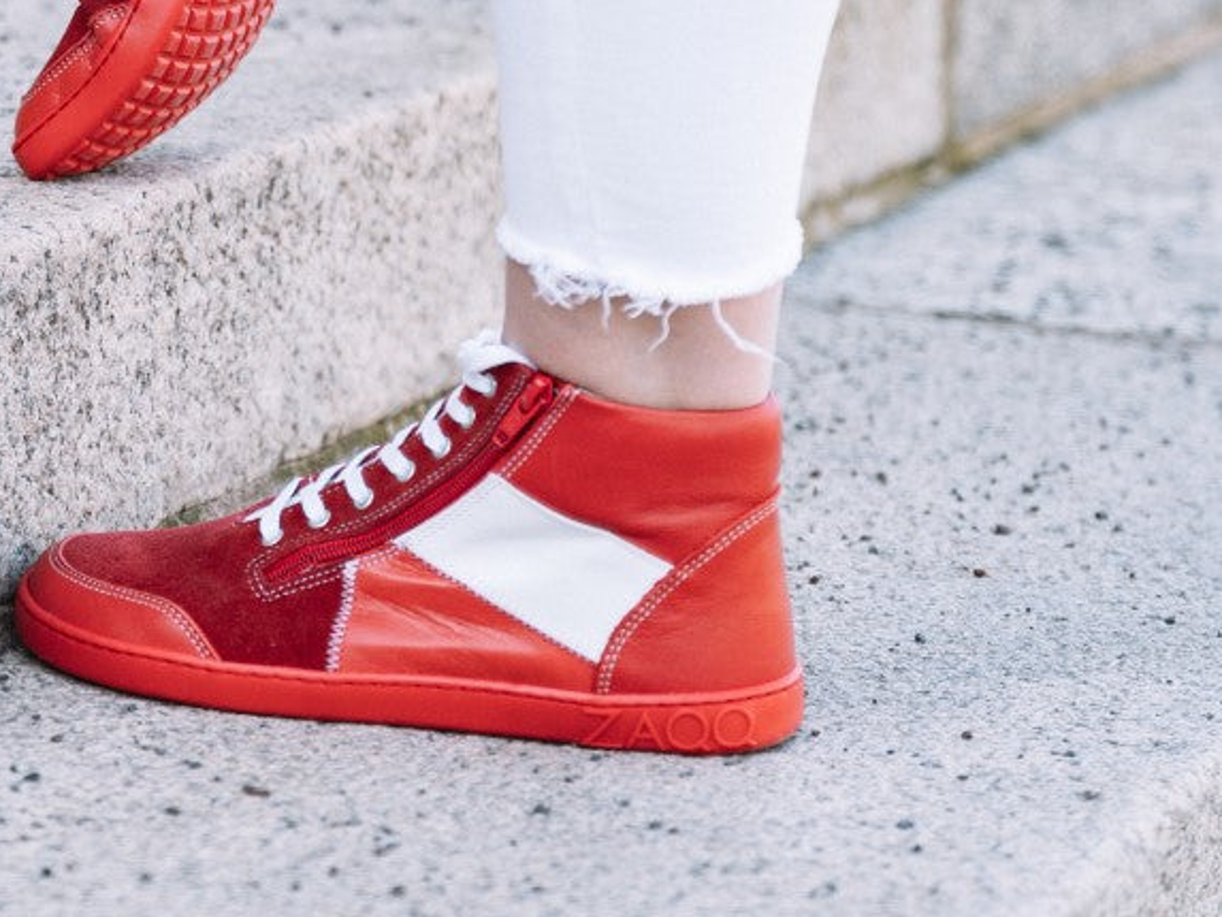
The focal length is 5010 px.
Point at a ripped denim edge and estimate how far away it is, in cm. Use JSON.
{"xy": [645, 288], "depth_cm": 160.0}
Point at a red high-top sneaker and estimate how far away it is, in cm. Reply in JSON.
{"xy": [465, 578], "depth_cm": 167.8}
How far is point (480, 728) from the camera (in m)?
1.70
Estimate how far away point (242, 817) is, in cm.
163.7
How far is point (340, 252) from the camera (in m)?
1.97
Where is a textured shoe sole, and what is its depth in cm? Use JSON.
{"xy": [421, 694], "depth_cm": 169.8}
